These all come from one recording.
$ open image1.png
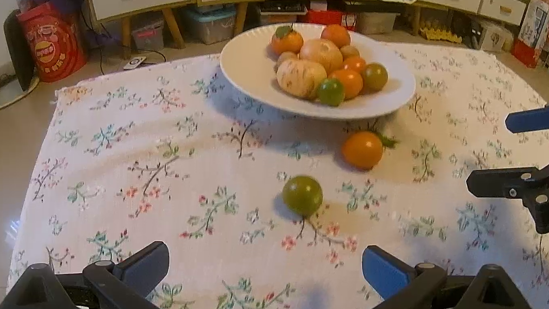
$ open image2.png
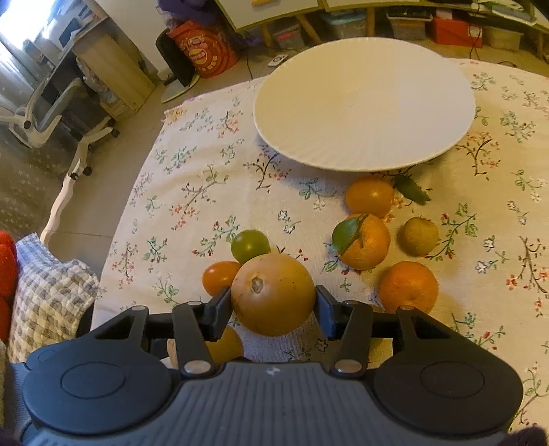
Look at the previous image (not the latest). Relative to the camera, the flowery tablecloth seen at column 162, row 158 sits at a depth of 254 millimeters.
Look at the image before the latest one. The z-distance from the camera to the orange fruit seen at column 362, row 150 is 242 millimeters.
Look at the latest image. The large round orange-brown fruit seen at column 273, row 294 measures 46 millimeters across.
